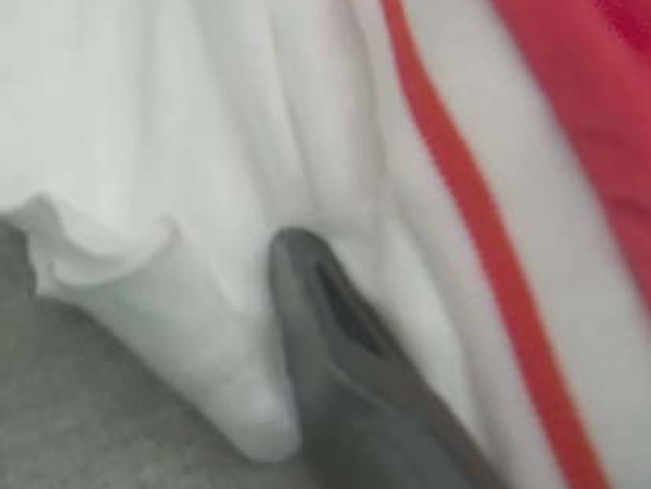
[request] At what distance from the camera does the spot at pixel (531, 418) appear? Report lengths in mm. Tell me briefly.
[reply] The depth of the spot at pixel (531, 418) is 89 mm.
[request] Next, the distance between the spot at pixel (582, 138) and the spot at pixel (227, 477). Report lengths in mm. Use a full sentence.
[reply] Taking depth into account, the spot at pixel (582, 138) and the spot at pixel (227, 477) are 55 mm apart.
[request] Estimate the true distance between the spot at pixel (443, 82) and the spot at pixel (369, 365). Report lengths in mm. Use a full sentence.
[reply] The actual distance between the spot at pixel (443, 82) and the spot at pixel (369, 365) is close to 37 mm.
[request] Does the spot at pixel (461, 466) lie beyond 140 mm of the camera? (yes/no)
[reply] No.
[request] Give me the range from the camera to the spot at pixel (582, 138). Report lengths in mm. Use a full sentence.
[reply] The camera is separated from the spot at pixel (582, 138) by 93 mm.
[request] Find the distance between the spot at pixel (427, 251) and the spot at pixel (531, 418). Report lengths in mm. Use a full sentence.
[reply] The spot at pixel (427, 251) and the spot at pixel (531, 418) sit about 21 mm from each other.
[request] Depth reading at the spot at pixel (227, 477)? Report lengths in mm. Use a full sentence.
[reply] The distance between the lens and the spot at pixel (227, 477) is 89 mm.
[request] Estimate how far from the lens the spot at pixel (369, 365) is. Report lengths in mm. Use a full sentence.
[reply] By my estimate, the spot at pixel (369, 365) is 84 mm from the camera.
